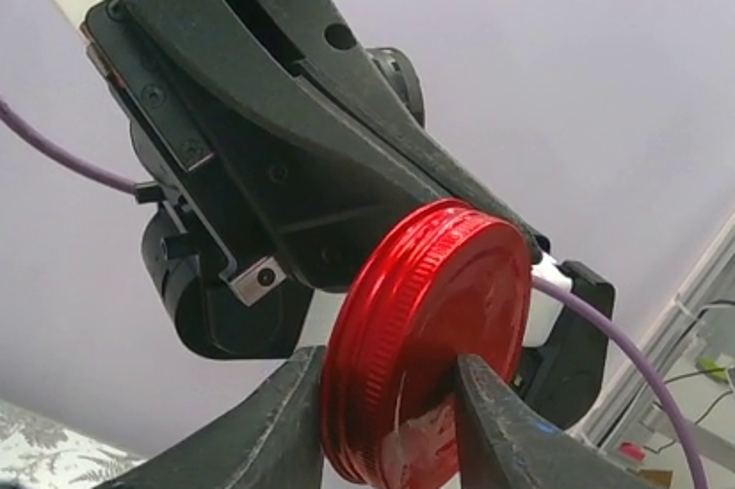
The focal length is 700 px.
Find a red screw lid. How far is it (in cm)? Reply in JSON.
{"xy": [442, 292], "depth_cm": 13.5}
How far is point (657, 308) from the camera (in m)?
0.864
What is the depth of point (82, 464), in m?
0.714
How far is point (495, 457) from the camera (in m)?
0.089
